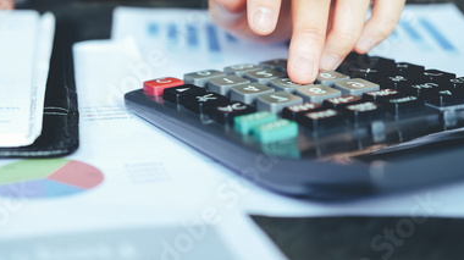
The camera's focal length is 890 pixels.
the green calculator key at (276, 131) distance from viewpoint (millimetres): 367
